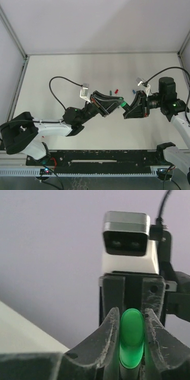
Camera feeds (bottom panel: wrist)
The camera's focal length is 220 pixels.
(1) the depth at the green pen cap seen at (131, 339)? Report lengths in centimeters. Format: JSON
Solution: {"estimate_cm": 12.7}
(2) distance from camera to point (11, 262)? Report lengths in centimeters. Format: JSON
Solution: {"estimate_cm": 75.5}
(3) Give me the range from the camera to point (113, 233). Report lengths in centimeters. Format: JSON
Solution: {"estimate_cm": 19.5}
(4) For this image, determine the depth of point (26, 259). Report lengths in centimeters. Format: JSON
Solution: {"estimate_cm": 74.3}
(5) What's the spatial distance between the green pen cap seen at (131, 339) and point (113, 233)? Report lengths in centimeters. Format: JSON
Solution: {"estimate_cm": 10.3}
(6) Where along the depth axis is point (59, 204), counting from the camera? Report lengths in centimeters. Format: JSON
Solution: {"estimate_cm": 69.6}
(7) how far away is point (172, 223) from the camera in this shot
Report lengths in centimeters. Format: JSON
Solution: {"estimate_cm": 62.7}
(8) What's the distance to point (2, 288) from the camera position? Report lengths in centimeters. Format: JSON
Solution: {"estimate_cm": 77.3}
